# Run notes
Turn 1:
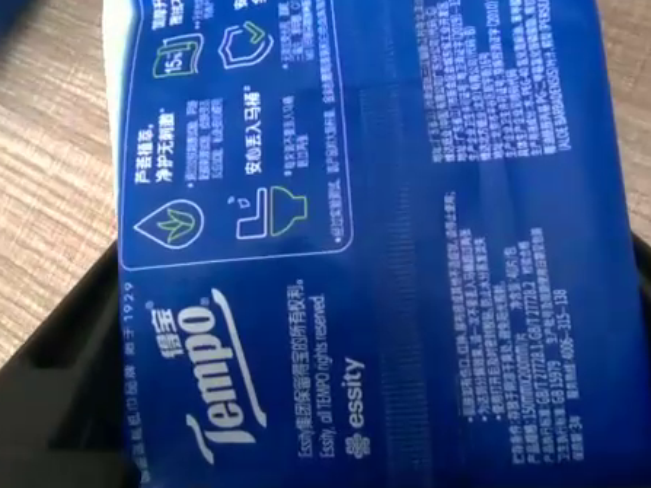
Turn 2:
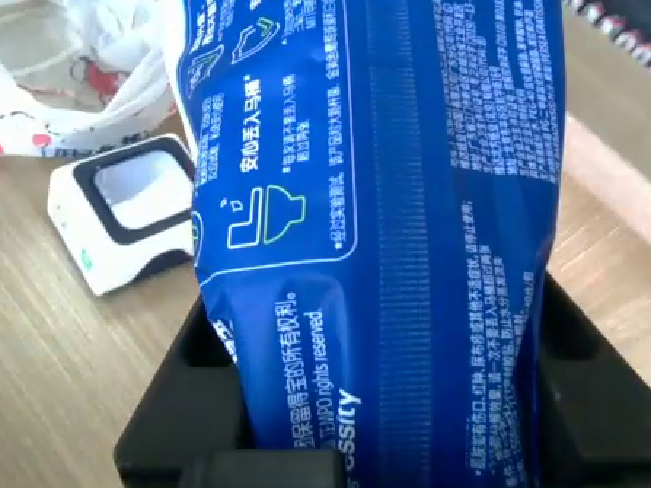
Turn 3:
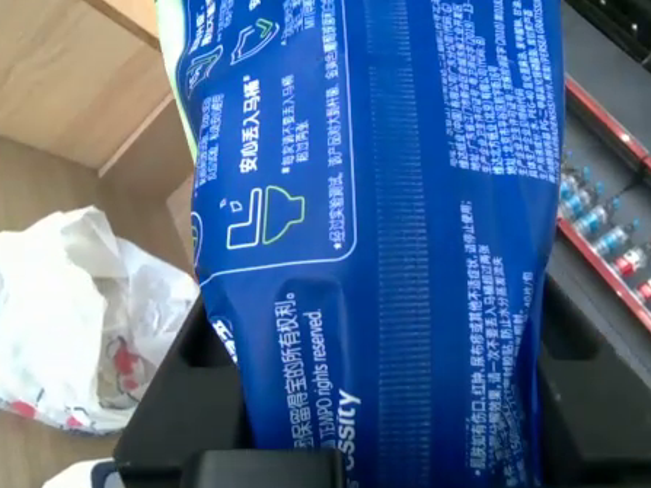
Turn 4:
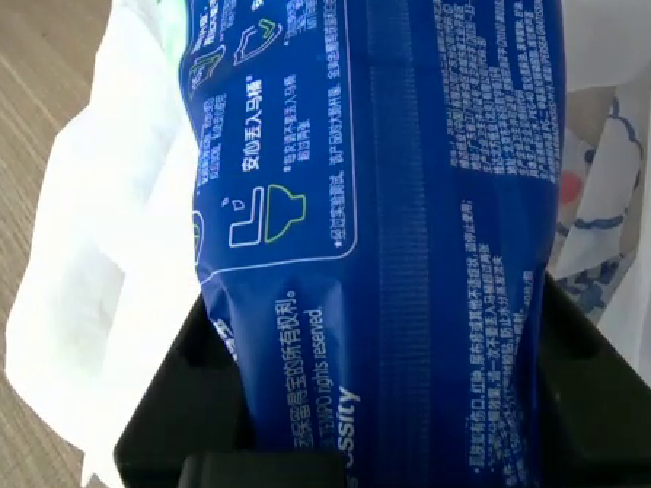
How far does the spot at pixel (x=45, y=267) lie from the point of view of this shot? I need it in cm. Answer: About 20.0 cm.
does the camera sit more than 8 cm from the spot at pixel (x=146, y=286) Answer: Yes.
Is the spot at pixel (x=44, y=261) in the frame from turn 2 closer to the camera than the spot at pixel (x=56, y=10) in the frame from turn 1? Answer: No.
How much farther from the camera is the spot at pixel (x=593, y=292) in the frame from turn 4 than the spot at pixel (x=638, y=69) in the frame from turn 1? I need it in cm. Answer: 3.1 cm.
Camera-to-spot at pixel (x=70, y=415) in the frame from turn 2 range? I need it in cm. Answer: About 32.2 cm.
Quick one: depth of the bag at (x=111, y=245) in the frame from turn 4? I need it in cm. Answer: About 19.1 cm.
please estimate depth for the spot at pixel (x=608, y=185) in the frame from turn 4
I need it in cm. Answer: About 16.9 cm.
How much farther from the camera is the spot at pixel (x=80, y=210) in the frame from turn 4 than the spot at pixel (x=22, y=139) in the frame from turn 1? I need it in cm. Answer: 3.6 cm.
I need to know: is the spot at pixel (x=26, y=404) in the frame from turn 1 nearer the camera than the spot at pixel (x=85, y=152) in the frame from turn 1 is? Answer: Yes.
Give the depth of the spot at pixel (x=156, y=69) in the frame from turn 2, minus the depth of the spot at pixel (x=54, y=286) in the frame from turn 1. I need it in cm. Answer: 29.2 cm.
